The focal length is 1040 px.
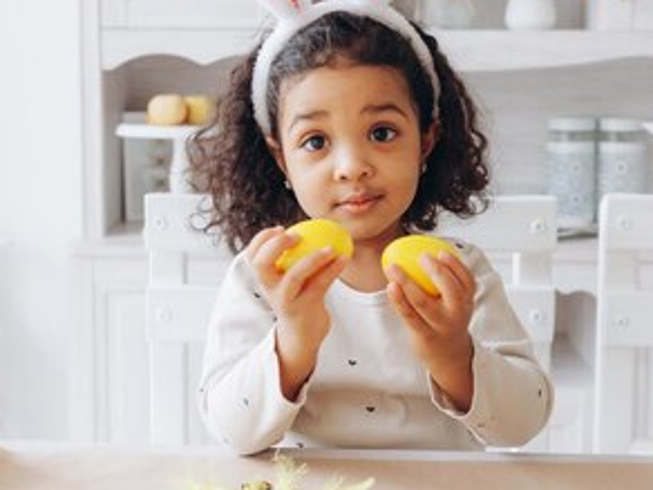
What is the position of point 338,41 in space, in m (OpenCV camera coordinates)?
(0.01, -0.17, 0.85)

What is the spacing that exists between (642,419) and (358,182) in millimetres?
1274

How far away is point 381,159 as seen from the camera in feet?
2.72

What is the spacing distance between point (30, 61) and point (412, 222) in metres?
1.43

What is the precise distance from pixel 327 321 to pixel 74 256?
3.94 feet

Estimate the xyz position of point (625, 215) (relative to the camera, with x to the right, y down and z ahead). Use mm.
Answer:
(294, -29, 1022)

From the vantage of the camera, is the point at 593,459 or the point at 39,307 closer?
the point at 593,459

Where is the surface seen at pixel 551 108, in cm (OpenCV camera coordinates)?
(48, -29, 221)

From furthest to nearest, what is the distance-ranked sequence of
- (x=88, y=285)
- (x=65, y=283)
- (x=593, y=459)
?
(x=65, y=283) → (x=88, y=285) → (x=593, y=459)

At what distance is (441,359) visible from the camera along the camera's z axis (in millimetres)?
788

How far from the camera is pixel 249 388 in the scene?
83 cm

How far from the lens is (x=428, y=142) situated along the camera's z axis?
955 mm

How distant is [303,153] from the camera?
2.77 ft

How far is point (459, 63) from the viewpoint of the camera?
191 cm

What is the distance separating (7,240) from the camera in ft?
7.50

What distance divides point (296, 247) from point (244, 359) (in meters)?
0.20

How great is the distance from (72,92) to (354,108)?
1536mm

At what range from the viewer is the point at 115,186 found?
6.75 feet

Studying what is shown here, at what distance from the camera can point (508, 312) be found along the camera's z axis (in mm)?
964

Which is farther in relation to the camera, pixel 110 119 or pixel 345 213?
pixel 110 119

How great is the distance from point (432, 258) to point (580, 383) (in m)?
1.32

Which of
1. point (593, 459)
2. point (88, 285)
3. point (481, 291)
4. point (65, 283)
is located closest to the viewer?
point (593, 459)

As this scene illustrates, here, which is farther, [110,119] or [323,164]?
[110,119]
